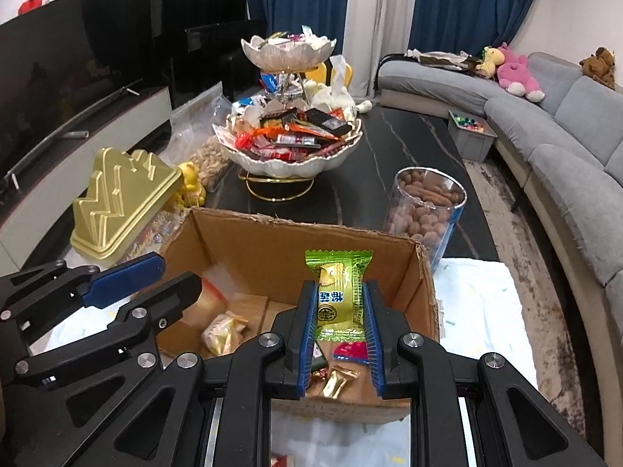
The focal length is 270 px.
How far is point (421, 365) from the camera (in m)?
0.067
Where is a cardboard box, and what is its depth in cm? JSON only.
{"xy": [258, 252], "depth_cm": 27.6}
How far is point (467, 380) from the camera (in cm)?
6.2
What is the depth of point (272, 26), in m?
2.029
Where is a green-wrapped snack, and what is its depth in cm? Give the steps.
Position in the image: (339, 272)
Edges: (338, 341), (339, 251)
Apparent span = sqrt((339 - 338)^2 + (341 - 251)^2) = 90 px
Real span ≈ 4.1 cm
Distance from the camera = focal length * real span / apparent span = 270 * 4.1 / 90 = 12.3 cm
